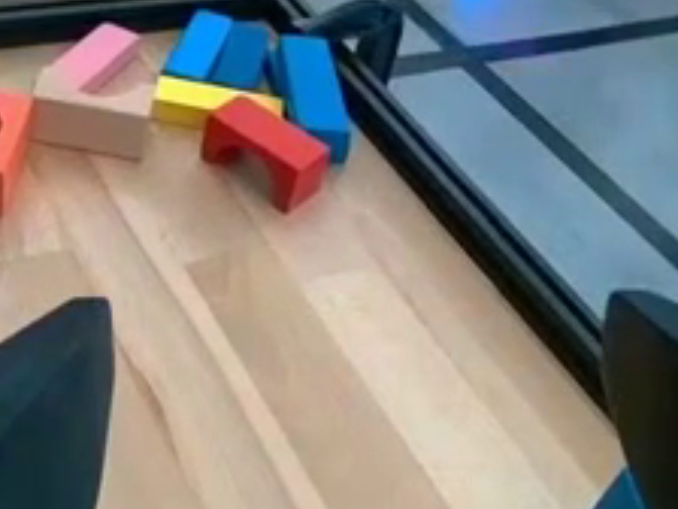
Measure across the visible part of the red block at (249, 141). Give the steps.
Real size ≈ 6.8 cm
Edges: (210, 116), (319, 187)
Size in pixels = √((319 − 210)² + (187 − 116)²) = 130 px
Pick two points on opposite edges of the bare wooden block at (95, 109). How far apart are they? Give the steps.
Real size ≈ 5.7 cm
Edges: (37, 109), (149, 109)
Size in pixels = 149 − 37 = 112 px
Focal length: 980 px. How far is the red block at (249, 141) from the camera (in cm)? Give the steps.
Depth = focal length × real size ÷ size in pixels = 980 × 6.8 ÷ 130 = 51.3 cm
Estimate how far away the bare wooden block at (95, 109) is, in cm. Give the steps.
Depth = focal length × real size ÷ size in pixels = 980 × 5.7 ÷ 112 = 49.9 cm
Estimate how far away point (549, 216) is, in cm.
190.9
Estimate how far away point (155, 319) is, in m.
0.44
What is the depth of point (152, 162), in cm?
52.2
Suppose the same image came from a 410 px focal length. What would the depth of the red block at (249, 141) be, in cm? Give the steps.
Depth = focal length × real size ÷ size in pixels = 410 × 6.8 ÷ 130 = 21.4 cm
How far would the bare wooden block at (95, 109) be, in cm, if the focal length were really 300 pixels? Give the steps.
Depth = focal length × real size ÷ size in pixels = 300 × 5.7 ÷ 112 = 15.3 cm
